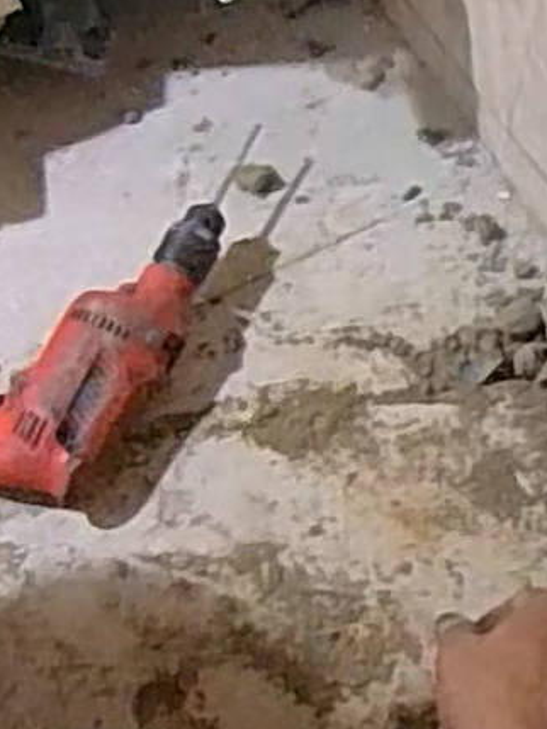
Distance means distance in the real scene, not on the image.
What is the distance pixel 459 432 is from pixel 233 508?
0.164 m

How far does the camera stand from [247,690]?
2.575 feet

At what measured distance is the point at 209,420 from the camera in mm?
864

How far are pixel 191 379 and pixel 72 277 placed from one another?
0.420 ft

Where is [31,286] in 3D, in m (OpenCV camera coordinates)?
(-0.183, -0.059, 0.920)

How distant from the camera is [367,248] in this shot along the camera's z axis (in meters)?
0.918

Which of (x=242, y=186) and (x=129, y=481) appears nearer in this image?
(x=129, y=481)

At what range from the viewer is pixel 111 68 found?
99.2 cm

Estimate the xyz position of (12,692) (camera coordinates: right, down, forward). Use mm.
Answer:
(-167, 210, 785)

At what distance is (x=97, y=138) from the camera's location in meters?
0.960

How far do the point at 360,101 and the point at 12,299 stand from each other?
1.039 feet

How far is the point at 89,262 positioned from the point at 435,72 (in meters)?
0.316

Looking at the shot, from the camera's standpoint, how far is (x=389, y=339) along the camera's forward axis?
0.883 metres

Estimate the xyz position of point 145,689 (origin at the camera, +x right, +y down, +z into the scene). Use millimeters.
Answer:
(-82, 207, 787)

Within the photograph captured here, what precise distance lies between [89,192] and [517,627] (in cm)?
52.6

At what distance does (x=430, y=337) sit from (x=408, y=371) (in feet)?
0.102

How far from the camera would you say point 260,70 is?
98.9cm

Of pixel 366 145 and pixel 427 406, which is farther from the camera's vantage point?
pixel 366 145

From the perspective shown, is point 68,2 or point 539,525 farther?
point 68,2

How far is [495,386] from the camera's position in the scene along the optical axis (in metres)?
0.860

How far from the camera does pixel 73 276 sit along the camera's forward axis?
0.921 meters
